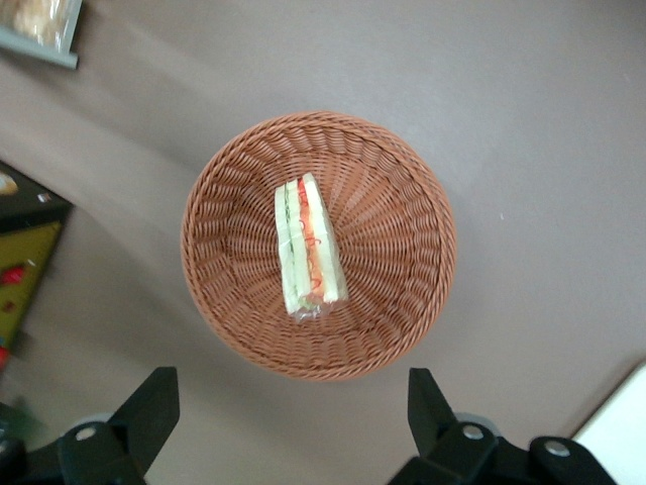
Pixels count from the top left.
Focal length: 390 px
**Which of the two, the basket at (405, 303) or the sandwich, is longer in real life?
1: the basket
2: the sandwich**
1

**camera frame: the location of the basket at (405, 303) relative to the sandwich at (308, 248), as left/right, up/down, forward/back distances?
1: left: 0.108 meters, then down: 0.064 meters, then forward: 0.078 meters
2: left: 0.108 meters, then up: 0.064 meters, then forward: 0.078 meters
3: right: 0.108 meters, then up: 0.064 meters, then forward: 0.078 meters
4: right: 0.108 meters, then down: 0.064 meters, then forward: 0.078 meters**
4

